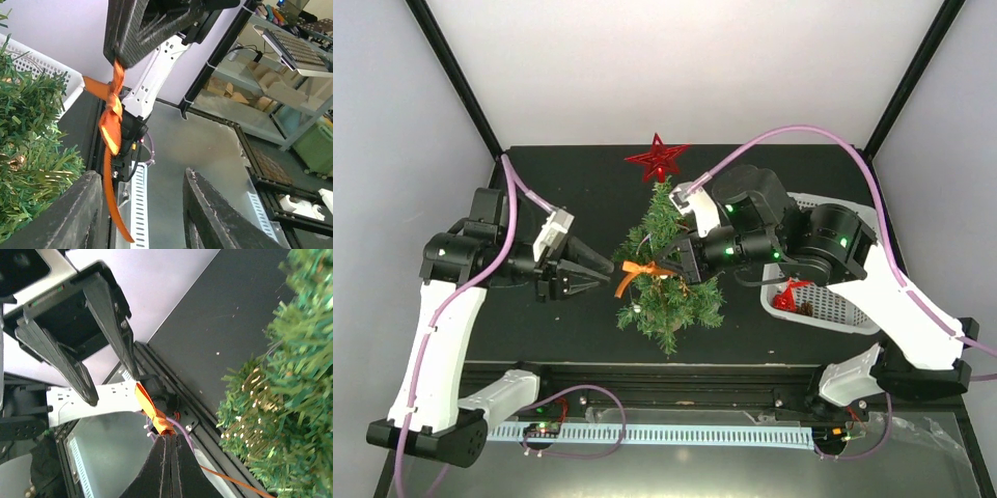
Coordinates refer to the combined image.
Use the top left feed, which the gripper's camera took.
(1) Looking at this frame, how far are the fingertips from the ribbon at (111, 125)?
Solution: 40 mm
